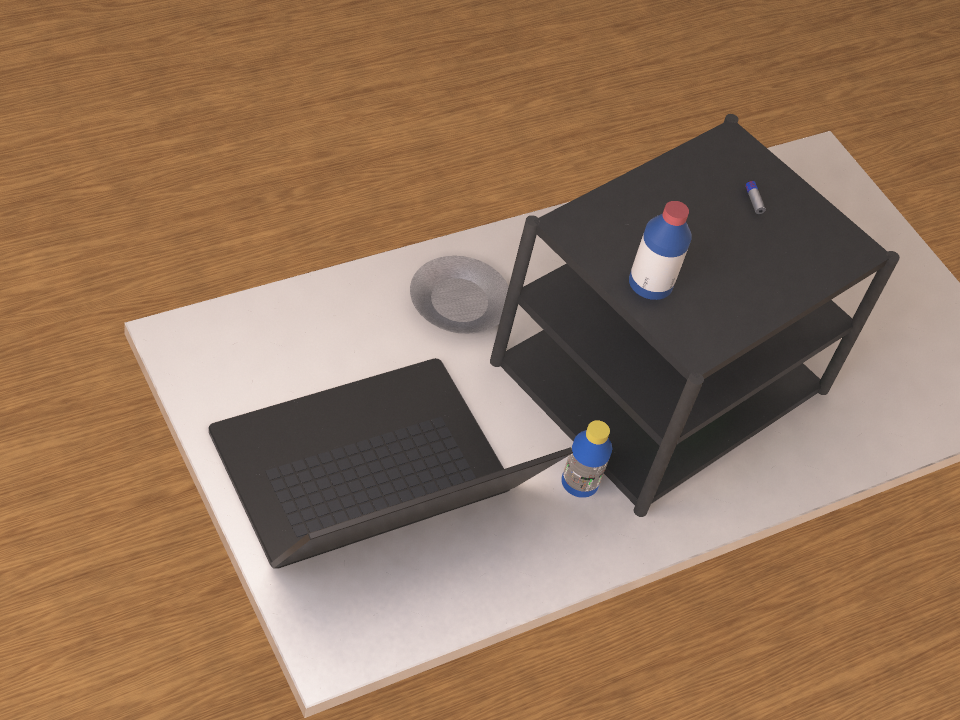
[request] The battery located at x=755, y=197 — depth? I need it in cm.
[reply] 215
[request] Report the depth value at the spot at pixel x=323, y=428. I need it in cm.
[reply] 217
[request] how much further back is the spot at pixel x=492, y=713 compared to the bottle located at x=587, y=460
I need it in cm.
[reply] 85
[request] what is distance of the plate located at x=459, y=294 to the camera
I need it in cm.
[reply] 238
[request] Tell me the distance between the camera and the spot at pixel x=350, y=539. I need it in cm.
[reply] 202
[request] In terms of distance to the camera, which is greater: the spot at pixel x=183, y=478 or the spot at pixel x=443, y=370?
[reply] spot at pixel x=183, y=478
